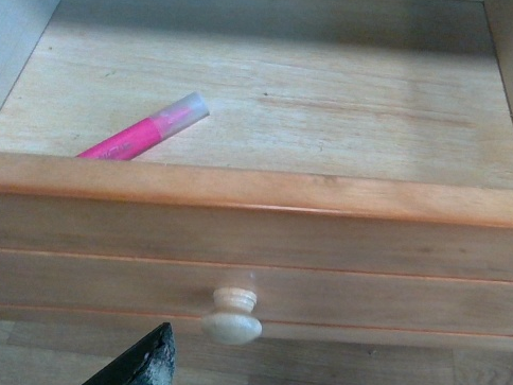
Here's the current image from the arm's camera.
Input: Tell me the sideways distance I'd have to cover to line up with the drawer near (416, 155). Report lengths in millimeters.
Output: Should be 59 mm to the right.
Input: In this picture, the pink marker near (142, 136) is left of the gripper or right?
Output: left
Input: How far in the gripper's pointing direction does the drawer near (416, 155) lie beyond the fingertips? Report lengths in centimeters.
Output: About 17.6 cm, forward only.
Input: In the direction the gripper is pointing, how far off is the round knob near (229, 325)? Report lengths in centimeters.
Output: Estimated 4.6 cm.
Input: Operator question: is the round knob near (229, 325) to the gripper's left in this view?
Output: yes
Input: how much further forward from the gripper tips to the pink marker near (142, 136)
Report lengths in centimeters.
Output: About 16.6 cm.
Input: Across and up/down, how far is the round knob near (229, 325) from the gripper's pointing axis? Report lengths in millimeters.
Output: Go 37 mm to the left and 38 mm down.
